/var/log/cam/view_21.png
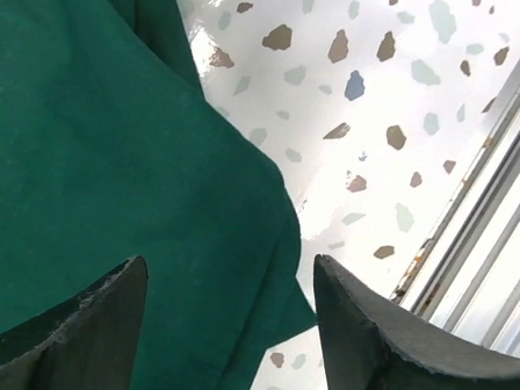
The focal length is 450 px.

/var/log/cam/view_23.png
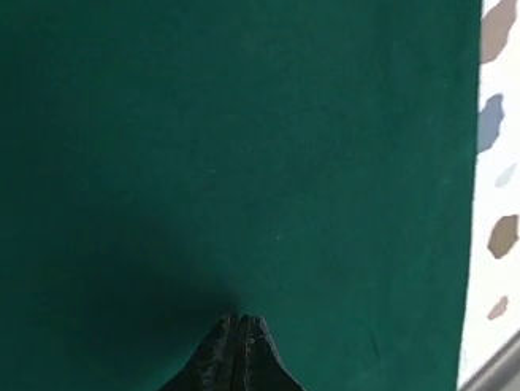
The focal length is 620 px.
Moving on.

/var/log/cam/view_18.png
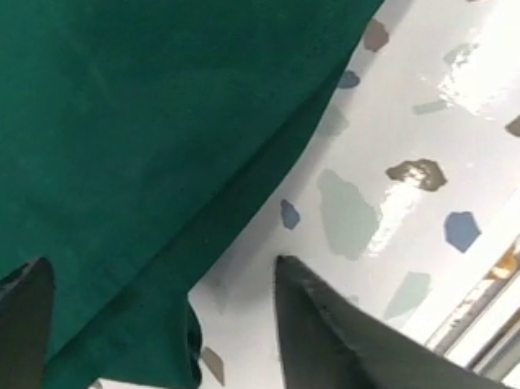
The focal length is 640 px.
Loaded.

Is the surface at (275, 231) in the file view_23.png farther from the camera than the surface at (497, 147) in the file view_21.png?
no

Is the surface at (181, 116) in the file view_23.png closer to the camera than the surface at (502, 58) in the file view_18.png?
yes

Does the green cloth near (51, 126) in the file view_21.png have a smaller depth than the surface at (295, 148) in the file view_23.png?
no

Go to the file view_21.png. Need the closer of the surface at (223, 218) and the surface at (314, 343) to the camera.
the surface at (223, 218)

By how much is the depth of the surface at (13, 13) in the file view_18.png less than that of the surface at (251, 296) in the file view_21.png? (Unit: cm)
6.6 cm

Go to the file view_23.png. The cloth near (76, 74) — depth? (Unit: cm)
about 11.5 cm

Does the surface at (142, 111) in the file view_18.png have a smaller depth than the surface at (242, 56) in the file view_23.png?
no

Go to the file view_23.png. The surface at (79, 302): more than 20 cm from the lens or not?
no

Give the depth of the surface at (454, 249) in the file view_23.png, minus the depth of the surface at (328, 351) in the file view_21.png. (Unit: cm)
5.9 cm

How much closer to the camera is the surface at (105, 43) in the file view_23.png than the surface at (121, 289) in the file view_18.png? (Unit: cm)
6.6 cm

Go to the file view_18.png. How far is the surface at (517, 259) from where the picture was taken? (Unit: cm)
about 23.3 cm

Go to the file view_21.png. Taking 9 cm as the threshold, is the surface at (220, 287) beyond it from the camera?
yes

